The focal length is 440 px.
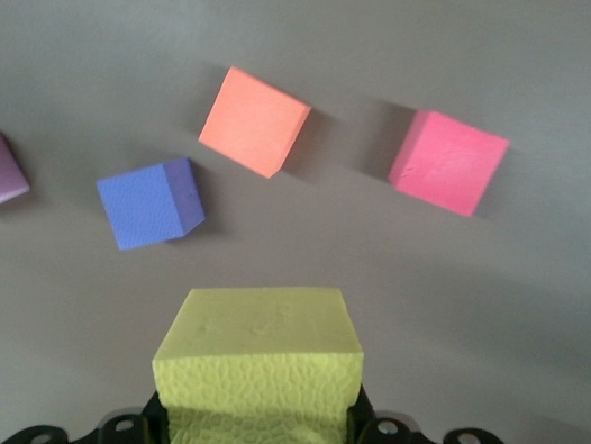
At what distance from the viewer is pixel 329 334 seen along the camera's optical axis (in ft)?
0.426

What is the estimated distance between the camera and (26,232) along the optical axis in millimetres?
441

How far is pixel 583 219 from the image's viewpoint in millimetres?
376

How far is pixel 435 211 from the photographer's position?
1.276 ft

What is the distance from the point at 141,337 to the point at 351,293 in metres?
0.228

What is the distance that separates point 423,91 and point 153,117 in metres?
0.237

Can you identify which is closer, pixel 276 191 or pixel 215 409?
pixel 215 409

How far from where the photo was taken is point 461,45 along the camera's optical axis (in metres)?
0.353

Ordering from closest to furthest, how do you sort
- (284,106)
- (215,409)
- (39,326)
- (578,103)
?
(215,409) < (284,106) < (578,103) < (39,326)

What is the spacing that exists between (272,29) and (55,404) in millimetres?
473

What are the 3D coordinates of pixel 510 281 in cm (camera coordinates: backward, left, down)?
(-39.7, -19.7, 5.5)

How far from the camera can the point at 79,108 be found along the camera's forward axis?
15.82 inches

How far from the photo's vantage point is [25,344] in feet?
1.568

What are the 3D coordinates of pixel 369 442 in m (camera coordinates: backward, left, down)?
(-0.106, -0.018, 0.055)

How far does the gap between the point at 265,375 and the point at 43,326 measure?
17.59 inches

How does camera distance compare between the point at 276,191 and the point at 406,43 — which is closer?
the point at 406,43

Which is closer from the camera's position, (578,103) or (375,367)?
(578,103)

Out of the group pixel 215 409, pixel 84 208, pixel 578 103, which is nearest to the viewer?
pixel 215 409

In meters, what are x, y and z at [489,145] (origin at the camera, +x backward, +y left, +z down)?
(-0.313, -0.138, -0.054)

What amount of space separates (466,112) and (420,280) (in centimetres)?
15.3

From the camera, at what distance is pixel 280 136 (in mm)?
328

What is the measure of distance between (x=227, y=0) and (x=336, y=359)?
1.103 ft

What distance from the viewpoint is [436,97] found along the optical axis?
365 mm
